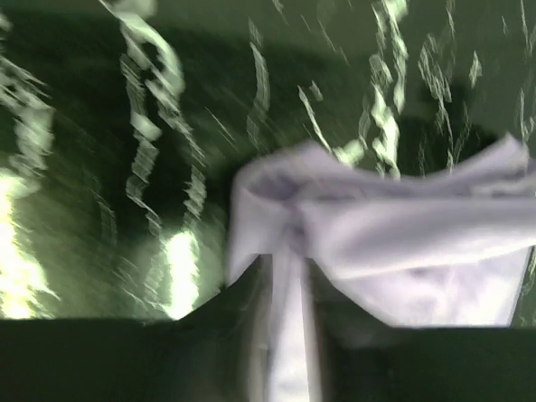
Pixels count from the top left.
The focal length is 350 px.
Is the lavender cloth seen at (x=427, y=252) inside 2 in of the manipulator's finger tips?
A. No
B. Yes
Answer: A. No
